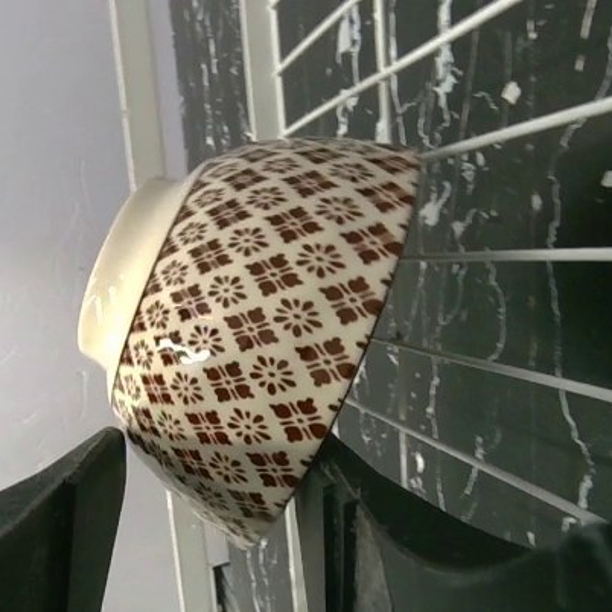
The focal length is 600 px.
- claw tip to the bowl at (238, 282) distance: 5 centimetres
